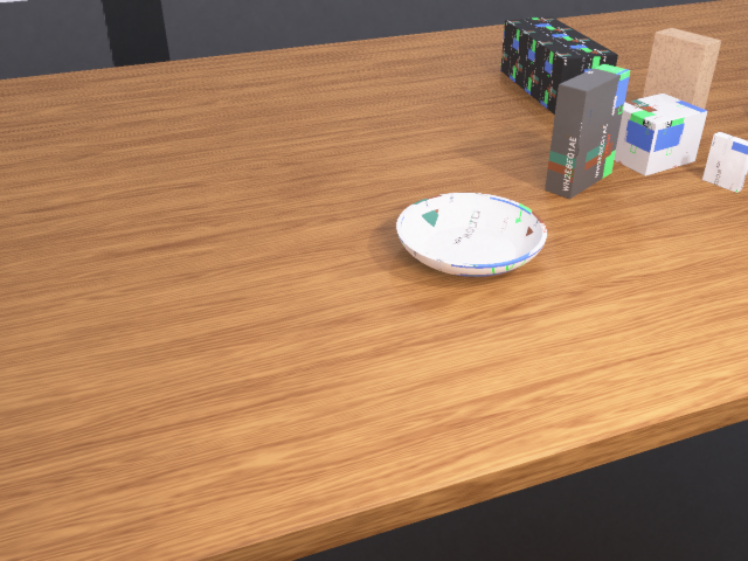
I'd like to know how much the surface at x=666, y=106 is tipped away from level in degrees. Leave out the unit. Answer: 0
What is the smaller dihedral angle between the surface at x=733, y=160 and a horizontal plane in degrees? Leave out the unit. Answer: 90
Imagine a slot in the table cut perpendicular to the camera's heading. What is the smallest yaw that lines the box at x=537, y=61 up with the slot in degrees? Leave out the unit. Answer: 76
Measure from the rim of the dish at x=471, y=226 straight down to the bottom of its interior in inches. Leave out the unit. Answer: 1
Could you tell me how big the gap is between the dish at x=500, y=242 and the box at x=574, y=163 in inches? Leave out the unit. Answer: 3
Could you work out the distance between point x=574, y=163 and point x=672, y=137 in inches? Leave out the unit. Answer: 6
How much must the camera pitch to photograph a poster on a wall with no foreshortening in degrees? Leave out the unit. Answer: 34
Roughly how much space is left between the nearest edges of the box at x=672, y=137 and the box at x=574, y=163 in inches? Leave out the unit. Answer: 1
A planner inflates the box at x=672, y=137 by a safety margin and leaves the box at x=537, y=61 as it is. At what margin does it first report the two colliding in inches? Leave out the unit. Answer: 4
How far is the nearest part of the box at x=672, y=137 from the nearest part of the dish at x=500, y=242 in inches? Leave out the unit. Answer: 8
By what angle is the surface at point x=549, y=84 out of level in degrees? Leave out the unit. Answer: 90
